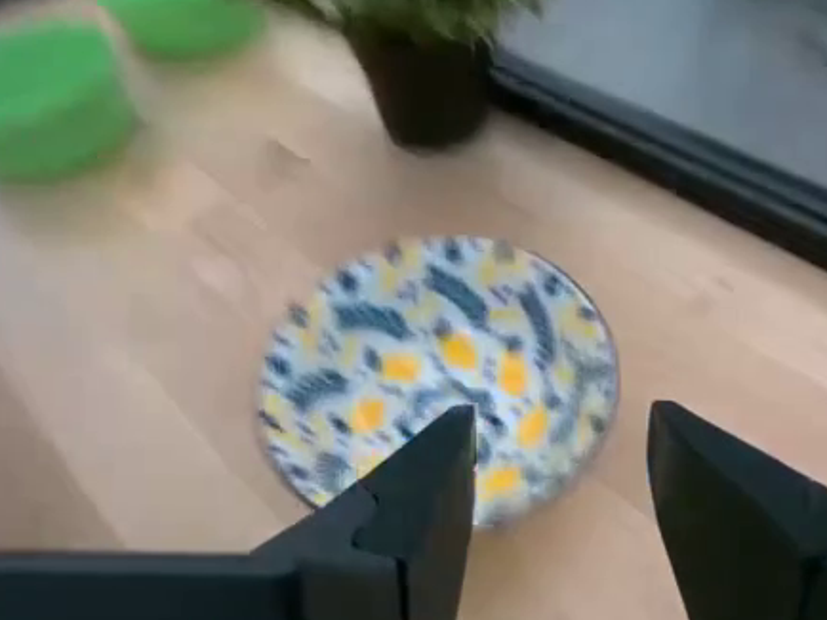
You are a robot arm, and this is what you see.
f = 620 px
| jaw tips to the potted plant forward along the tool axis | 185 mm. |
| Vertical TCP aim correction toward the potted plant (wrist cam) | Up. |
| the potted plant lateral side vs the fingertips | Left. |
